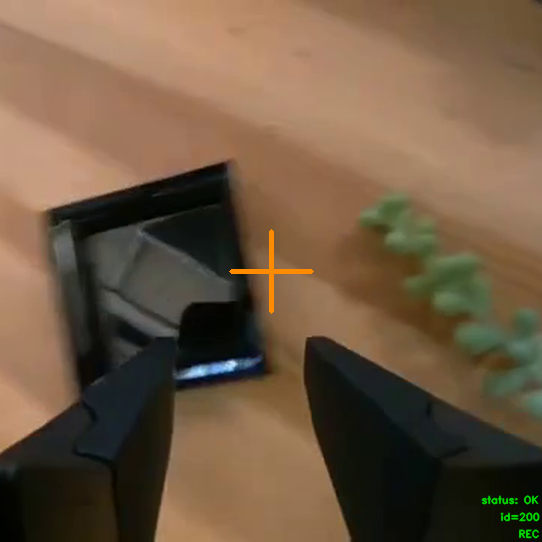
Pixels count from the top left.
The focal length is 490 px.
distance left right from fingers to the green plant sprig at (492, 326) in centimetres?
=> 7.2 right
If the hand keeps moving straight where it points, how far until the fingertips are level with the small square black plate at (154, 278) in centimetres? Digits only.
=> 4.9
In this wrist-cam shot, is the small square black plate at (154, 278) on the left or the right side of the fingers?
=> left
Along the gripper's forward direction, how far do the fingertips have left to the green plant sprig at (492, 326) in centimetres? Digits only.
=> 2.7
